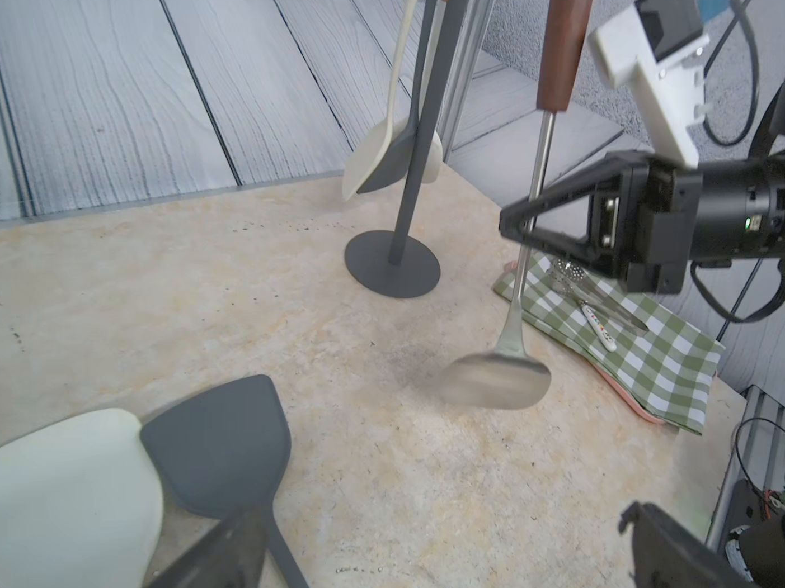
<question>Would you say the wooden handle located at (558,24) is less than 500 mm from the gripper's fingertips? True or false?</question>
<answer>true</answer>
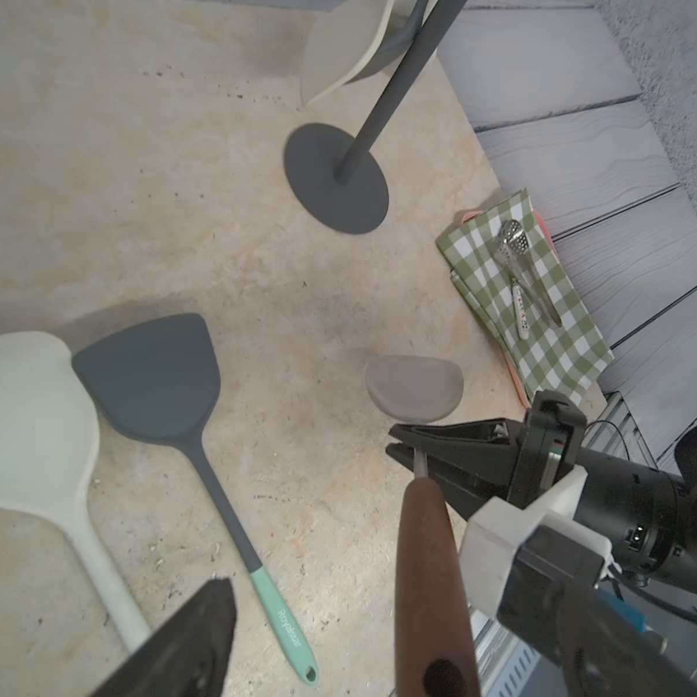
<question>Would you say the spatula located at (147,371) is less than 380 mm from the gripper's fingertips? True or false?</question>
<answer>true</answer>
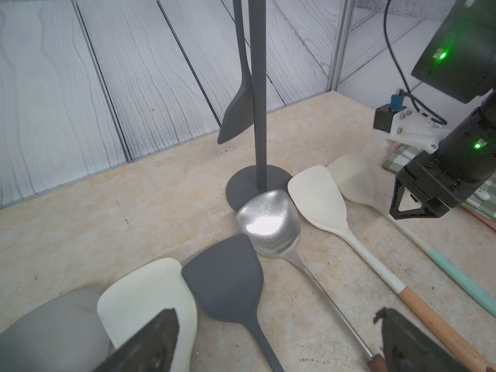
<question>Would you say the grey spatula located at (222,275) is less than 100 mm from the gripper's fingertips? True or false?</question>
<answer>false</answer>
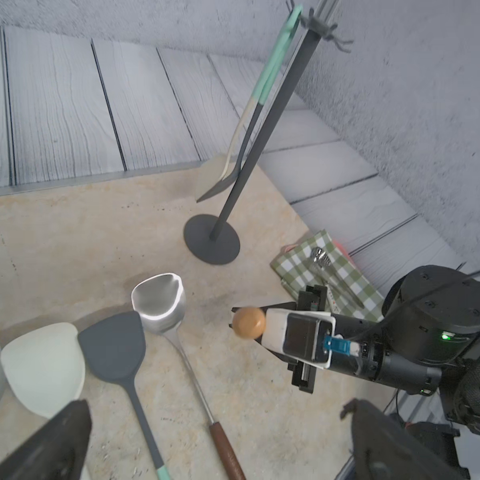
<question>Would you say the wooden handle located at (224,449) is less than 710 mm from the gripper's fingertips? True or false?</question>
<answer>true</answer>
